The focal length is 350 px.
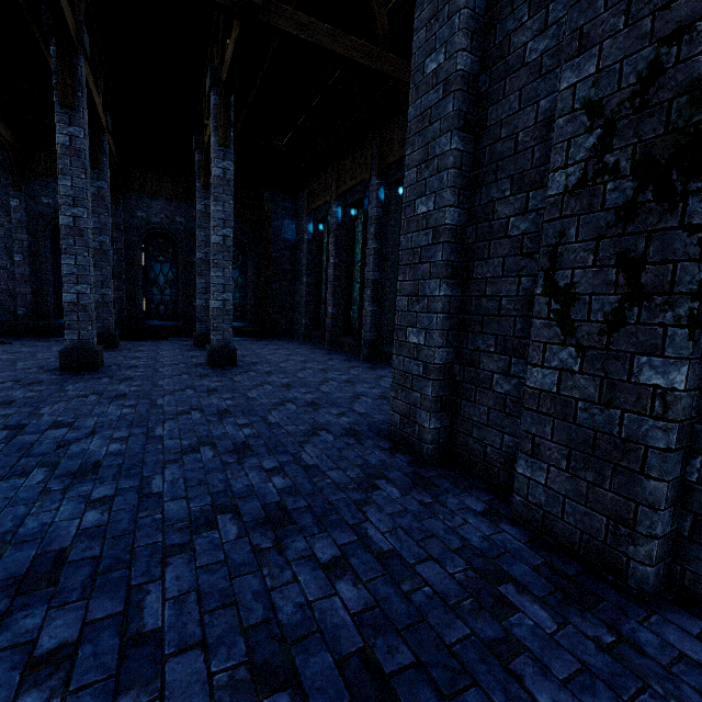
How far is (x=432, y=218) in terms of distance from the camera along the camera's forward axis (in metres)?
3.85

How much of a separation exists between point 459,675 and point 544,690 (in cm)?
39

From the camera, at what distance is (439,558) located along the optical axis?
249 centimetres

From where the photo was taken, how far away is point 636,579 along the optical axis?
2229mm

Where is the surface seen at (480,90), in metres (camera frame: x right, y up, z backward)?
(1.34, 2.68, -3.61)

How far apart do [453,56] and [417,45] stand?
30.6 inches

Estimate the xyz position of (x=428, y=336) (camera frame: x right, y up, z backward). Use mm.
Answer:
(870, 167, -3949)

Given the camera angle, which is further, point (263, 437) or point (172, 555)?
point (263, 437)

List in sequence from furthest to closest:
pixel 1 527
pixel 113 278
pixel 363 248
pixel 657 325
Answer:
pixel 113 278, pixel 363 248, pixel 1 527, pixel 657 325

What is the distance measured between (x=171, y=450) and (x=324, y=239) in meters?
13.1

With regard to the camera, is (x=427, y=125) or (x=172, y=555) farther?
(x=427, y=125)

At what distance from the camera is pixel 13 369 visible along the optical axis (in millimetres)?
7832

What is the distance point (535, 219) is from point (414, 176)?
64.1 inches

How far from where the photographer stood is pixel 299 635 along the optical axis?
1.86 meters

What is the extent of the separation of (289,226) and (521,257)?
15819 millimetres

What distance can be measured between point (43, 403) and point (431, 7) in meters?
7.53

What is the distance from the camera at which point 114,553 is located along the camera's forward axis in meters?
2.39

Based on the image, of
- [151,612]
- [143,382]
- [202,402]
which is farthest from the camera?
[143,382]

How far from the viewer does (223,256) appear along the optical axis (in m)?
9.02

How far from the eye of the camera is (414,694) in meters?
1.60

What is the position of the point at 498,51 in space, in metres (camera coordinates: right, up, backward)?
(1.43, 2.92, -3.41)

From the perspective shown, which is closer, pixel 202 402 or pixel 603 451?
pixel 603 451

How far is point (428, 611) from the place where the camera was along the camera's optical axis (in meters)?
2.05
